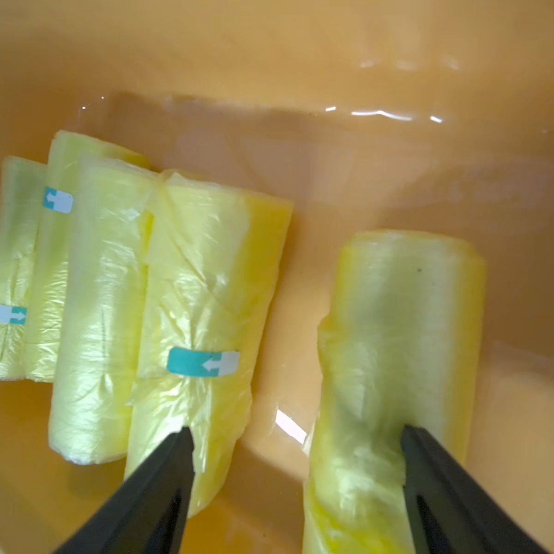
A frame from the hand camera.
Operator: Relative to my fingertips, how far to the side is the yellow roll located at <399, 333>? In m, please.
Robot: right 0.033
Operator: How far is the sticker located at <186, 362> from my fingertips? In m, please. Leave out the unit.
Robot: 0.058
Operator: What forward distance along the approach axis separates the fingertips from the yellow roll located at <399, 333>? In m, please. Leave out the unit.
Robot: 0.018
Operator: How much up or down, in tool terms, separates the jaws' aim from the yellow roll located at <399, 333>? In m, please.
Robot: up 0.027
